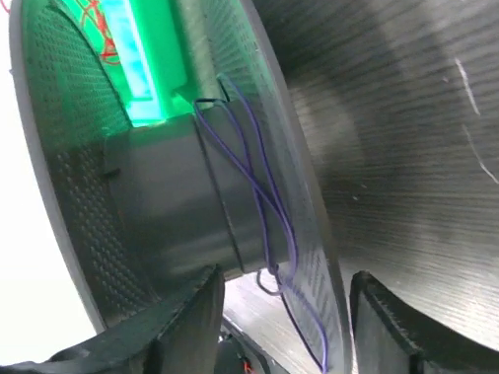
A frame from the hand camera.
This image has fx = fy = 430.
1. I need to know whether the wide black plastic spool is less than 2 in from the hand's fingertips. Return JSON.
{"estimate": false}
